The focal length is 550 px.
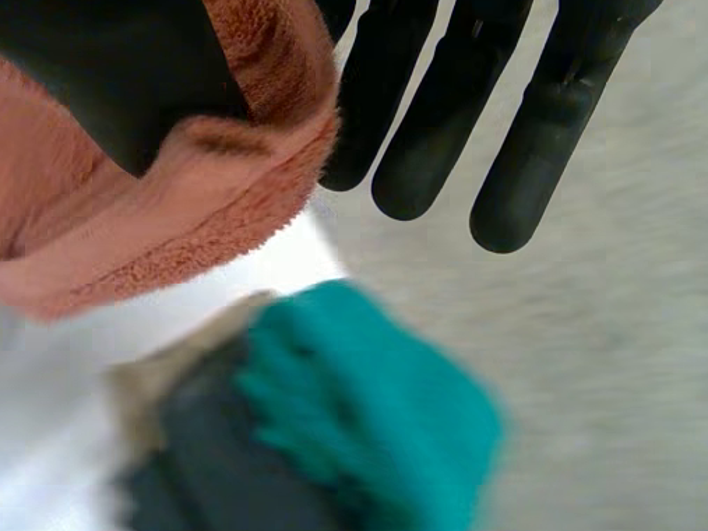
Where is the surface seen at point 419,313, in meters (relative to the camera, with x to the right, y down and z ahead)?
(0.087, 0.063, 0.743)

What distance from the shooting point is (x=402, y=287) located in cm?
73.6

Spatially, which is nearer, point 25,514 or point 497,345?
point 25,514

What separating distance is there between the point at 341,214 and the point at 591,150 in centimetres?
30.7

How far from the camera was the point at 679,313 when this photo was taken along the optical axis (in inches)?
25.10

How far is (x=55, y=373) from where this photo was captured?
32.3cm

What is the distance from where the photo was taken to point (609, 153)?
23.54 inches

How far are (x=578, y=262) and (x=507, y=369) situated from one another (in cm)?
17.2

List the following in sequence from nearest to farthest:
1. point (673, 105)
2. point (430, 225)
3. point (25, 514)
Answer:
point (25, 514)
point (673, 105)
point (430, 225)

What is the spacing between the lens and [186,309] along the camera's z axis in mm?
431

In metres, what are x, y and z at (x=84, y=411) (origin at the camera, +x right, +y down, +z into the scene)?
(-0.163, 0.088, 0.329)

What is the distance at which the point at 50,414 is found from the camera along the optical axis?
12.29 inches

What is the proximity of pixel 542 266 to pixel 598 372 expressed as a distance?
153 millimetres

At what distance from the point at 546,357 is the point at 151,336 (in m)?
0.503

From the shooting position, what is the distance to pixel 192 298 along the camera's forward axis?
0.442 m

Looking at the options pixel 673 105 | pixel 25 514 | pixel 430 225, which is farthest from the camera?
pixel 430 225

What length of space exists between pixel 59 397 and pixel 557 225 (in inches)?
21.11

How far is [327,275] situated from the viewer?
0.645 meters

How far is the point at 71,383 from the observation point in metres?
0.329

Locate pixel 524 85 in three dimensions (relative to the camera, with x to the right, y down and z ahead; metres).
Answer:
(0.186, -0.197, 0.598)

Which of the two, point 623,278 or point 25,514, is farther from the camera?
point 623,278

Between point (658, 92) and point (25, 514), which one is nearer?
point (25, 514)

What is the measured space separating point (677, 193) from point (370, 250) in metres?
0.357
